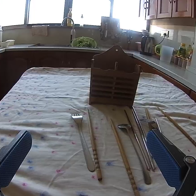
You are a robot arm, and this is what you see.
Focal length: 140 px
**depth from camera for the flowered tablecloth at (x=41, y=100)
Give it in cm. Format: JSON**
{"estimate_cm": 41.6}

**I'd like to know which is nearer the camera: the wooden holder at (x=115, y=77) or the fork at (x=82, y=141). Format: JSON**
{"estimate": "fork"}

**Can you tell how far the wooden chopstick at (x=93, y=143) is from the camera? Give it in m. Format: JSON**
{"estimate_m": 0.282}

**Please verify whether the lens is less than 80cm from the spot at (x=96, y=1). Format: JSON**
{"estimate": false}

